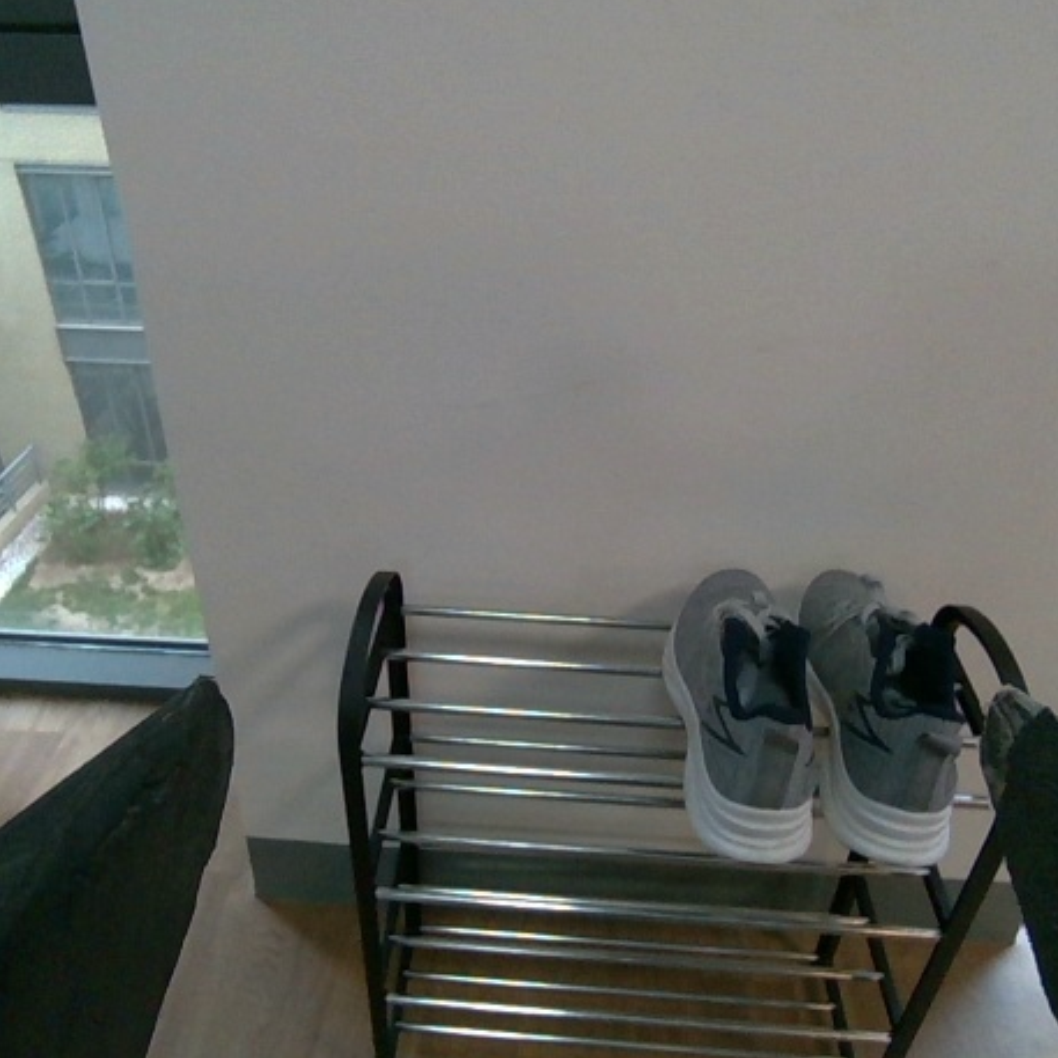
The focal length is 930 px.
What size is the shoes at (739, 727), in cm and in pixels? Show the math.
Real span ≈ 20.7 cm
Edge pixels: (729, 570), (748, 859)
Span in the image = √((748 - 729)² + (859 - 570)²) = 290 px
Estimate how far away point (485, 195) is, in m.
0.604
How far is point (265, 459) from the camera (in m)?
0.713
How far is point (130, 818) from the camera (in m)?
0.079
